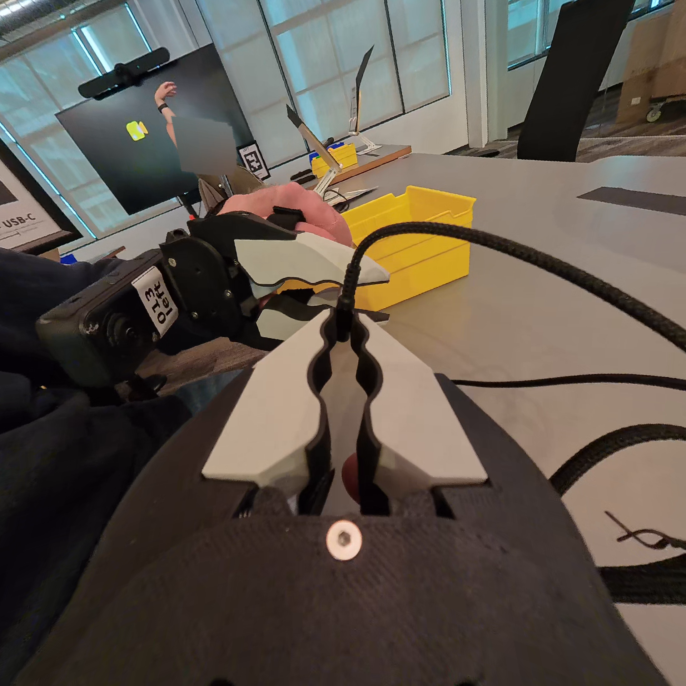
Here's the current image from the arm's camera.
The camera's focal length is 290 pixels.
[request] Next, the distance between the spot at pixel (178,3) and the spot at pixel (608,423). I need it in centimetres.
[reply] ~535 cm
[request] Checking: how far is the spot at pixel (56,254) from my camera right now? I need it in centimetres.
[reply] ~108 cm
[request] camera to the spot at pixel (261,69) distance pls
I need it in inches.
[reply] ~148 in
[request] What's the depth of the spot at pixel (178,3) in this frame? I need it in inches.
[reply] ~128 in
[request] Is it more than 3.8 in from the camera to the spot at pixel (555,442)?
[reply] Yes
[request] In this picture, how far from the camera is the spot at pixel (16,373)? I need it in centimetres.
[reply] ~28 cm
